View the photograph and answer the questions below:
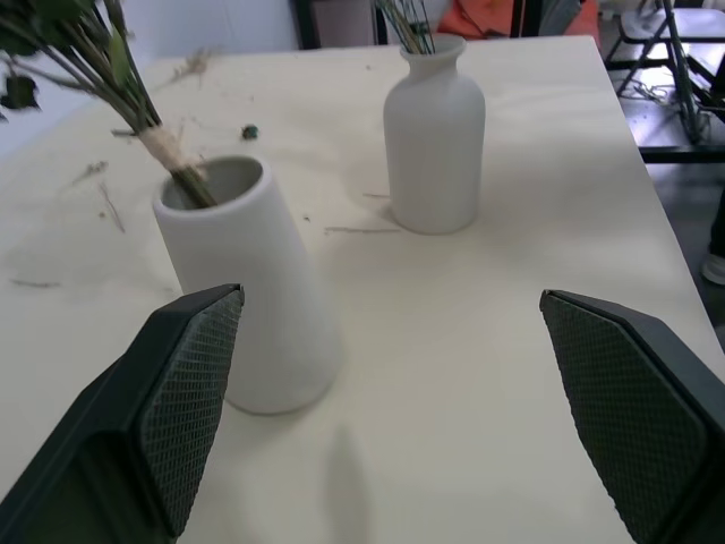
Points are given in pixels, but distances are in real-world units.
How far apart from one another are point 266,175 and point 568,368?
146 millimetres

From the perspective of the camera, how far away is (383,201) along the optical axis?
395 mm

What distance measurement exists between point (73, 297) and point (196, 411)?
13.74 inches

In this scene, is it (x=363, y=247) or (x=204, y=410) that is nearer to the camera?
(x=204, y=410)

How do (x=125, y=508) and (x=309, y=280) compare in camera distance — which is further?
(x=309, y=280)

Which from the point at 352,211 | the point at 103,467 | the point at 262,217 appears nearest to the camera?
the point at 103,467

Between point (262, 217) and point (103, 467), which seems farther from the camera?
point (262, 217)

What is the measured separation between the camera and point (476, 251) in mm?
339

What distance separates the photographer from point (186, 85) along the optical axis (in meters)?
0.704

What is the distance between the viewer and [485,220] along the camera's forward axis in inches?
14.24

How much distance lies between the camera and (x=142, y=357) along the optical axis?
0.067m

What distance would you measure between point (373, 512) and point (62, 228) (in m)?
0.406

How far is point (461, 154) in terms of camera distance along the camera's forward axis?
0.311 meters

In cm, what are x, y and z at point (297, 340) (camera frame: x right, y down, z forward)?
(-3.3, 3.3, 22.4)

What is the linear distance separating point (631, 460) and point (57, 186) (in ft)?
1.949

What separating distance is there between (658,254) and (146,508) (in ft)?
1.159

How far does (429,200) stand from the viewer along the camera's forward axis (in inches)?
13.13

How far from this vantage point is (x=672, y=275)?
0.982 feet

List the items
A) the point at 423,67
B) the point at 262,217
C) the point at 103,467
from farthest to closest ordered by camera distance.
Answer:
1. the point at 423,67
2. the point at 262,217
3. the point at 103,467

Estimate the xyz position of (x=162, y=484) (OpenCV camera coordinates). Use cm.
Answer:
(-2.9, 3.0, 6.3)

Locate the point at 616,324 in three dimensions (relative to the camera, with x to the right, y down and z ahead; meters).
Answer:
(0.043, 0.009, 0.075)

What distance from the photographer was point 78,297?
355 mm

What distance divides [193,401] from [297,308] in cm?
14.4
